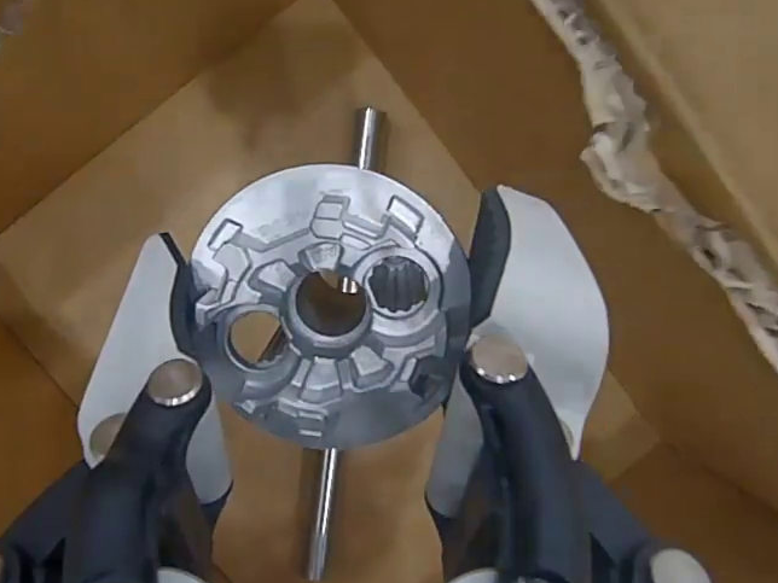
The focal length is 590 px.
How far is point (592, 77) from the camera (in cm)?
14.0
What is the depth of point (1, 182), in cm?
22.2
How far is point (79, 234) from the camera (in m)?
0.273
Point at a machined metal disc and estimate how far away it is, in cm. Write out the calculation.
Pixel: (373, 368)
Edge pixels: (259, 426), (401, 183)
Span in the image = sqrt((401 - 259)**2 + (426 - 183)**2) = 281 px
True span ~ 6.1 cm
Depth = focal length * true span / span in the image = 590 * 6.1 / 281 = 12.8 cm
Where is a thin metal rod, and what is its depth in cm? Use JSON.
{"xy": [321, 526], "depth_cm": 27.6}
